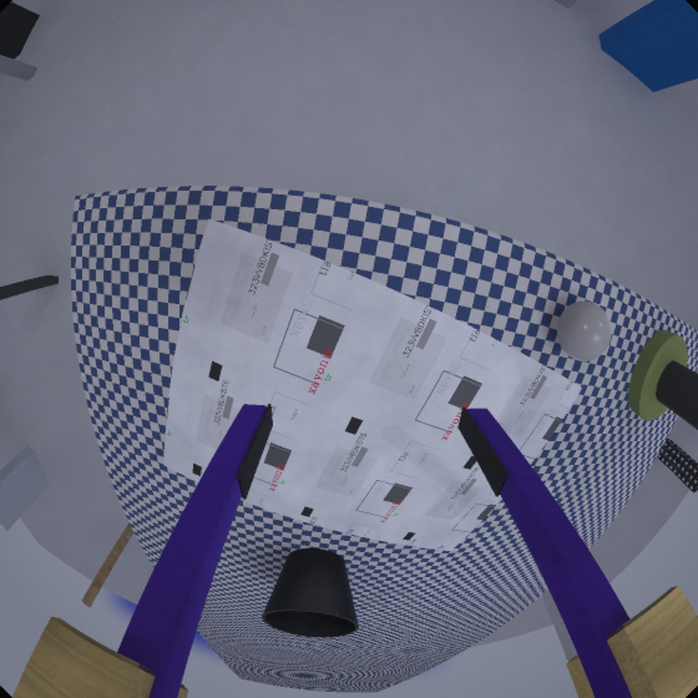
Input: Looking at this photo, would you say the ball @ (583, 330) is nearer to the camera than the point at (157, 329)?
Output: Yes
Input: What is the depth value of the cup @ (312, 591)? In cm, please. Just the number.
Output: 20
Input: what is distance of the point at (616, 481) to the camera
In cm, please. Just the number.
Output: 24
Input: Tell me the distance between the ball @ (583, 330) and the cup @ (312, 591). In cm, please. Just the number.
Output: 28
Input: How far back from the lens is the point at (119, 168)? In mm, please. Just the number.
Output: 835
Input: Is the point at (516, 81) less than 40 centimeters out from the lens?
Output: No
